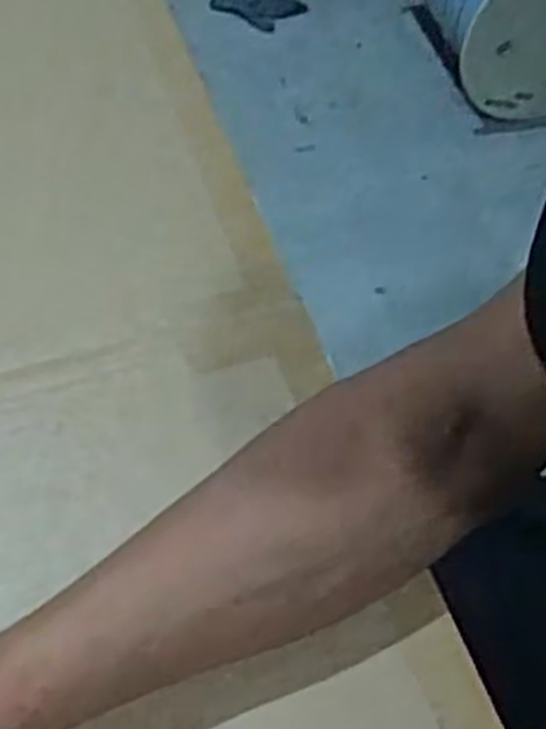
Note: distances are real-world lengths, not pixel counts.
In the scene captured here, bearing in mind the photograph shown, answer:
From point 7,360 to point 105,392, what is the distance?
5.7cm

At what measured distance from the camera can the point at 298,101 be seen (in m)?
1.705

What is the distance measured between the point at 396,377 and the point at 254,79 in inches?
54.94

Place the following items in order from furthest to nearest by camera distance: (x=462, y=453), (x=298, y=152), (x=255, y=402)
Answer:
(x=298, y=152) > (x=255, y=402) > (x=462, y=453)

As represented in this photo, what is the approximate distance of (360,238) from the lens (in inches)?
60.11

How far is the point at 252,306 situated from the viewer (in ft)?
1.729

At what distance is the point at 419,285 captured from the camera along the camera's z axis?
1.497 m

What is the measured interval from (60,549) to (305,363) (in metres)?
0.155

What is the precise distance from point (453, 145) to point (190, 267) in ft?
3.944

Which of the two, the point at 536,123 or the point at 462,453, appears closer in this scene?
the point at 462,453

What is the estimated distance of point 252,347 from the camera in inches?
20.26

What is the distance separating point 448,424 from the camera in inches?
15.65

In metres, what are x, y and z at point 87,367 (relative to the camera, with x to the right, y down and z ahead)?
(-0.095, 0.002, 0.502)

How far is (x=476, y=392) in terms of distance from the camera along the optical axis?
39.8 centimetres

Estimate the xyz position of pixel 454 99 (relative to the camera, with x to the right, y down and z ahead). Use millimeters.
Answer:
(291, -430, 1706)

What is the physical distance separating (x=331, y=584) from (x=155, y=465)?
0.123 metres

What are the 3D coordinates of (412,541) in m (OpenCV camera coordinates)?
(0.055, 0.072, 0.406)

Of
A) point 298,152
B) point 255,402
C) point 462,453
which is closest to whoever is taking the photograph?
point 462,453

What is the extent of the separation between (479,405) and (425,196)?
4.044ft

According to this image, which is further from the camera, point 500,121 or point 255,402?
point 500,121

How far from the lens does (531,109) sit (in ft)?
5.555

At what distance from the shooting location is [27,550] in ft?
1.484

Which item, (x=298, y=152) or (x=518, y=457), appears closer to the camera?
(x=518, y=457)
